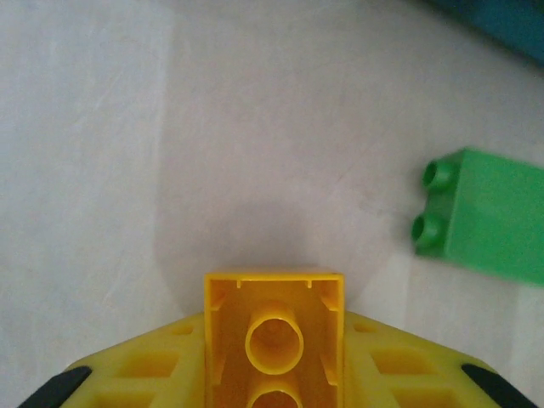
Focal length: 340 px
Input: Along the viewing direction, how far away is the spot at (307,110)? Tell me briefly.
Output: Measured from the camera, the spot at (307,110) is 104 mm away.
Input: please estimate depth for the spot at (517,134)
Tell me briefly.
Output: The spot at (517,134) sits 106 mm from the camera.
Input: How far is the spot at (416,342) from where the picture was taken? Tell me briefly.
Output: The spot at (416,342) lies at roughly 71 mm from the camera.
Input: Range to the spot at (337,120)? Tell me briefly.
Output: Measured from the camera, the spot at (337,120) is 104 mm away.
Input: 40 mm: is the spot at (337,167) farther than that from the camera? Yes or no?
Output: yes
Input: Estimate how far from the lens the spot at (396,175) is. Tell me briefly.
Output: Seen from the camera, the spot at (396,175) lies at a depth of 103 mm.
